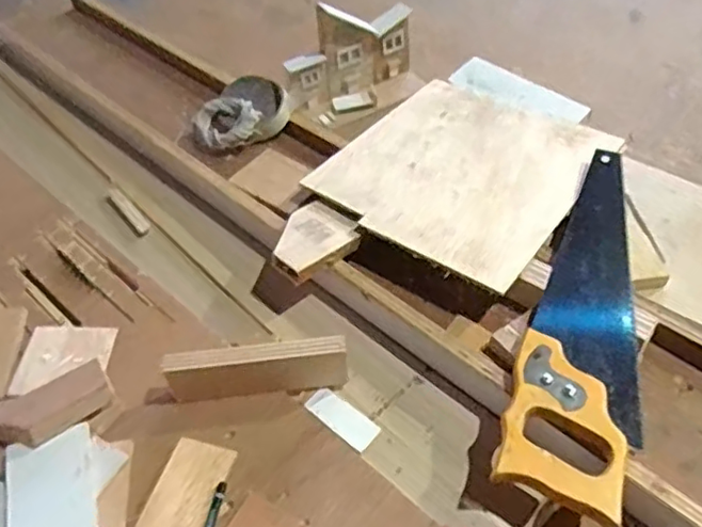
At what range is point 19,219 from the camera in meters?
0.801

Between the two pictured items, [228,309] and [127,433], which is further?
[228,309]

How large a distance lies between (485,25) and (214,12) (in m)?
0.454

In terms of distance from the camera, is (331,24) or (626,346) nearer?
(626,346)

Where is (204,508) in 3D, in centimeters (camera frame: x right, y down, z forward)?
(-11.5, 19.2, 50.6)

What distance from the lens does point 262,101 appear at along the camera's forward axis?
31.34 inches

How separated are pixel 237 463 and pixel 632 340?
1.150 feet

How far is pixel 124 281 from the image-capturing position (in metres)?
0.672

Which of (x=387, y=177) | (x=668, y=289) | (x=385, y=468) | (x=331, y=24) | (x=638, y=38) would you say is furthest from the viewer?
(x=638, y=38)

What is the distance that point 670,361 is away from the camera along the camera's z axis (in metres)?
0.578

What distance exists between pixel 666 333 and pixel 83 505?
1.675ft

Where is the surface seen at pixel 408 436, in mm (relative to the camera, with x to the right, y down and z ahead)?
(50, 151, 564)

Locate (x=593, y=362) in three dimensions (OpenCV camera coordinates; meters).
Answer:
(0.205, 0.083, 0.547)

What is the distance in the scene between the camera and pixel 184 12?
1.062 meters

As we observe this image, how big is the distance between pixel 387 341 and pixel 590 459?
0.208 metres

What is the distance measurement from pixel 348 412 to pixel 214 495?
131mm

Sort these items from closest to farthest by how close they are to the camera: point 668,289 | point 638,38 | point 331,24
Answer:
1. point 668,289
2. point 331,24
3. point 638,38

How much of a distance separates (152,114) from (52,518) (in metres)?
0.613

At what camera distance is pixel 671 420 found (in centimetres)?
54.6

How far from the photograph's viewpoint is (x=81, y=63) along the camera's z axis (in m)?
0.961

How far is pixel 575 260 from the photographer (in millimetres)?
614

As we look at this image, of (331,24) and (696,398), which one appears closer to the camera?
(696,398)

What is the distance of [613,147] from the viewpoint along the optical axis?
0.744m
